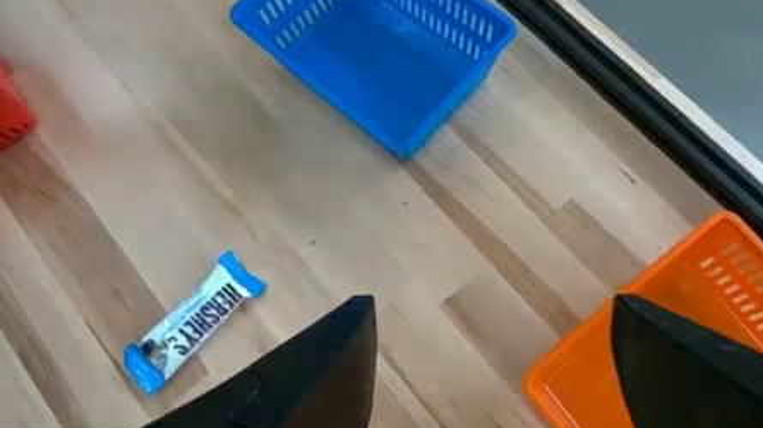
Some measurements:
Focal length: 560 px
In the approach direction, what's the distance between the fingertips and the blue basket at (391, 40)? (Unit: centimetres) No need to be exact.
~33 cm.
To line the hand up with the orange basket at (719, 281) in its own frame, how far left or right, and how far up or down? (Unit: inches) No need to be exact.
6 in to the right, 4 in down.
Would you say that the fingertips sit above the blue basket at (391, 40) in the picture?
No.
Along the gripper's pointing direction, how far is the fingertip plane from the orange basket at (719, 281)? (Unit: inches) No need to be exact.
~8 in.
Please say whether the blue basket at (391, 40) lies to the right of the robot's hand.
No.
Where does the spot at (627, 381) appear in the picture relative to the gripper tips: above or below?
Below.
